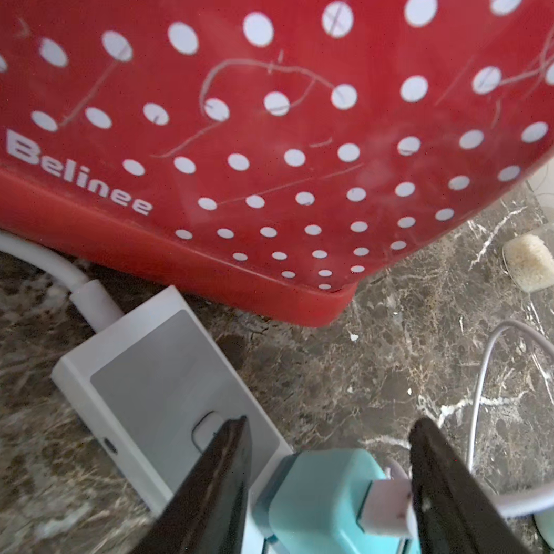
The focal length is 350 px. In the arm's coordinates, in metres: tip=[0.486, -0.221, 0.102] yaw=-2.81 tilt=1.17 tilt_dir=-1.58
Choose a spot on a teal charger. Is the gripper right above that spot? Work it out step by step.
Teal charger: pixel (325, 497)
Going straight down, the gripper lands at: (206, 456)
Error right in the picture ~ 0.014 m
Error up in the picture ~ -0.012 m
Picture right, in the arm's axes = (cos(yaw), sin(yaw)) = (cos(-2.81), sin(-2.81)) = (-0.946, -0.326)
Picture up, in the arm's axes = (-sin(yaw), cos(yaw)) = (0.326, -0.946)
Move = error right * picture right + error up * picture up = 0.014 * (-0.946, -0.326) + (-0.012) * (0.326, -0.946) = (-0.017, 0.007) m
New position = tip + move = (0.486, -0.221) + (-0.017, 0.007) = (0.469, -0.214) m
Length of the move = sqrt((-0.017)**2 + 0.007**2) = 0.018 m
Lined up (within 0.02 m)? 0.018 < 0.02, so yes
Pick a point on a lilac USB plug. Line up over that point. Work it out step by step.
Lilac USB plug: pixel (390, 505)
Going straight down, the gripper lands at: (206, 456)
Error right in the picture ~ 0.027 m
Error up in the picture ~ -0.014 m
Picture right, in the arm's axes = (cos(yaw), sin(yaw)) = (cos(-2.81), sin(-2.81)) = (-0.946, -0.326)
Picture up, in the arm's axes = (-sin(yaw), cos(yaw)) = (0.326, -0.946)
Move = error right * picture right + error up * picture up = 0.027 * (-0.946, -0.326) + (-0.014) * (0.326, -0.946) = (-0.030, 0.004) m
New position = tip + move = (0.486, -0.221) + (-0.030, 0.004) = (0.456, -0.217) m
Length of the move = sqrt((-0.030)**2 + 0.004**2) = 0.030 m
Already lined up (within 0.02 m)? 0.030 >= 0.02, so no
